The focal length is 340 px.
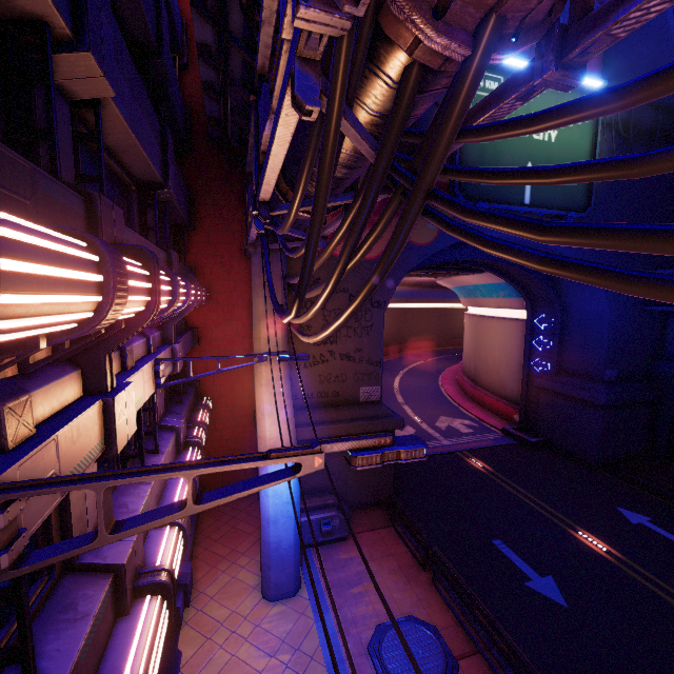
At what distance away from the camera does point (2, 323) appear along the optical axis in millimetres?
1678

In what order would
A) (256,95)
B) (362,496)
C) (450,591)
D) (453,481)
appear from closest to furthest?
(256,95)
(450,591)
(362,496)
(453,481)

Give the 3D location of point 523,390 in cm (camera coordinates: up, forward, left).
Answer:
(-367, 2325, -1290)

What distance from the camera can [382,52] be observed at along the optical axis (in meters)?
2.82

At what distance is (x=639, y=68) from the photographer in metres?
17.0

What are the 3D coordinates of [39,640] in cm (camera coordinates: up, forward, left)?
(-309, 343, 303)

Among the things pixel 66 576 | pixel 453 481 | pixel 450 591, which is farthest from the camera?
pixel 453 481

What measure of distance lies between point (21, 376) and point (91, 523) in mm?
2702

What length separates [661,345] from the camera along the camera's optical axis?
19.6 meters

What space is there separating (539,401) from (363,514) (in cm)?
1470

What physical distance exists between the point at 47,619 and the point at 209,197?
13480 mm

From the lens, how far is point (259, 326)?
1123cm

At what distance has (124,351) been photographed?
5.77m

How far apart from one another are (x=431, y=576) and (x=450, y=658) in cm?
261

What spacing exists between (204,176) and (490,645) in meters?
17.9

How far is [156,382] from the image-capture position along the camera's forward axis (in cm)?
685

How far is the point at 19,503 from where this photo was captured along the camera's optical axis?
2301 millimetres

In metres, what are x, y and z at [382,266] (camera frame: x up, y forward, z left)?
(0.81, 3.91, -0.53)

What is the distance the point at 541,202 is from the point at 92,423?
18.1 m

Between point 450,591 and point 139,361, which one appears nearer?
point 139,361

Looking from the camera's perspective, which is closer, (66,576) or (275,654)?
(66,576)

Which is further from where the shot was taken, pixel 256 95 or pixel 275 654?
pixel 275 654

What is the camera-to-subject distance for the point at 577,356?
781 inches
